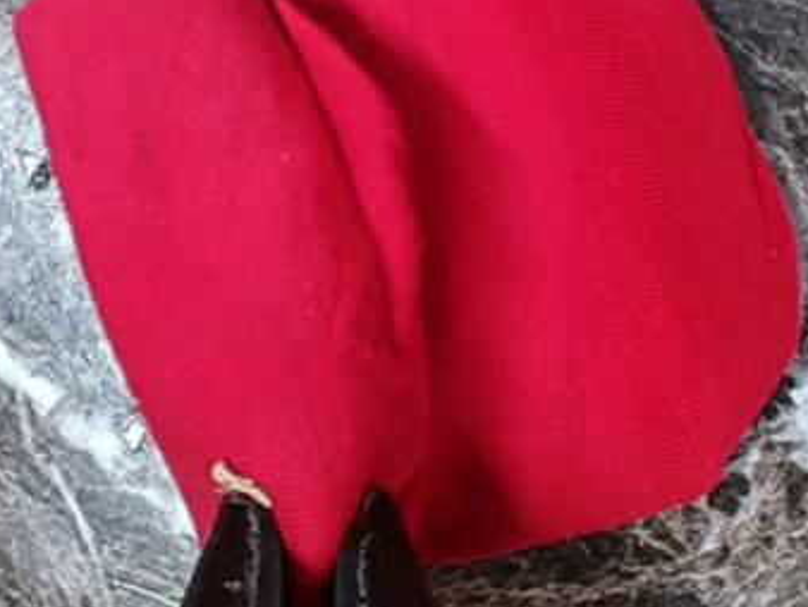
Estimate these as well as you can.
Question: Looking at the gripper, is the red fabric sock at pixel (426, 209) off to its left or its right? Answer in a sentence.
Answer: Relative to the end effector, the red fabric sock at pixel (426, 209) falls on the right.

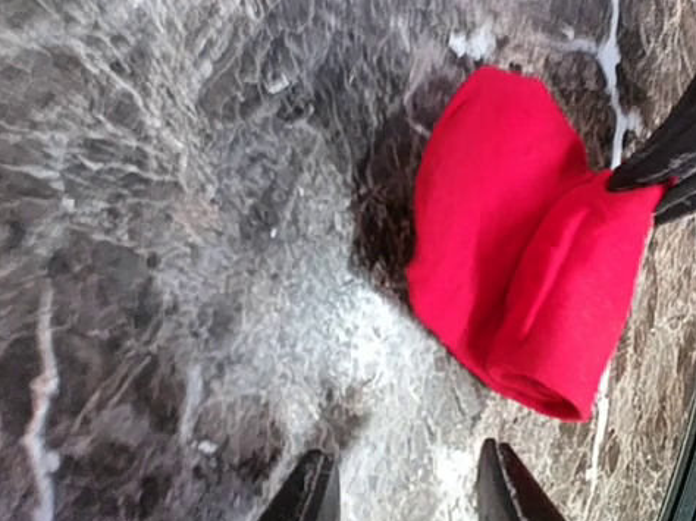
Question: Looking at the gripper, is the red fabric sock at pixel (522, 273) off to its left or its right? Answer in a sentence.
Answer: Relative to the end effector, the red fabric sock at pixel (522, 273) falls on the right.

